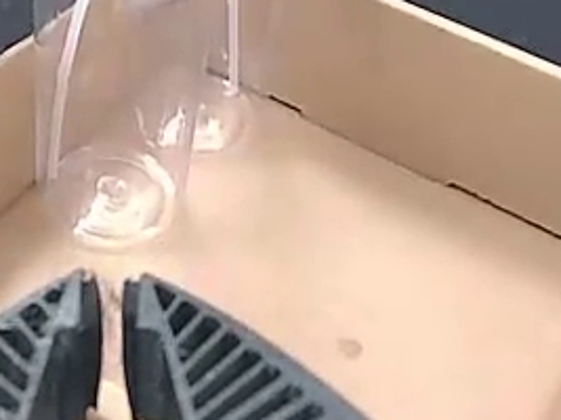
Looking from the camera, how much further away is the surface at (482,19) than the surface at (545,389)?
approximately 10.3 centimetres
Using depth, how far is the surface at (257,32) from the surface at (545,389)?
approximately 12.0 centimetres
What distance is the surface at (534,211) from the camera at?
approximately 28.2 centimetres
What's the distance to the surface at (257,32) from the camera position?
approximately 26.8 centimetres
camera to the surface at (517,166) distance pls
approximately 27.5 centimetres
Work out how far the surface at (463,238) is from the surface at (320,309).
approximately 5.1 centimetres
